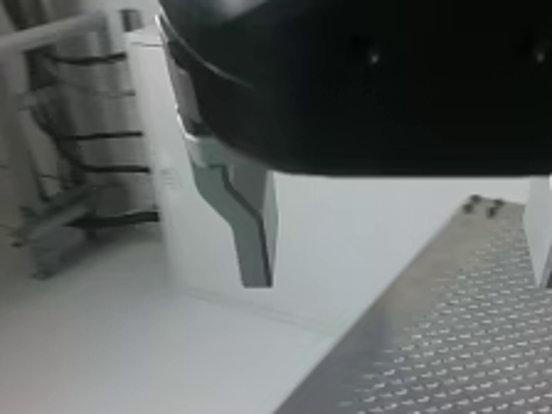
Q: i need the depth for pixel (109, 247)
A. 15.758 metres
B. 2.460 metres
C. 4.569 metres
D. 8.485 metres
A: B
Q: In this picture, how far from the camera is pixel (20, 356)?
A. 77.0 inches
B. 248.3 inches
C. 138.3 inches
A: A
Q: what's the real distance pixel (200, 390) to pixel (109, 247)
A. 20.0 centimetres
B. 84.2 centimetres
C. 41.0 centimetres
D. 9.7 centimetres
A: B
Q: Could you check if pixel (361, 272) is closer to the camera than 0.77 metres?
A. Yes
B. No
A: B
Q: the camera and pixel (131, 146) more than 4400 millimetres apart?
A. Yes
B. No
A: B
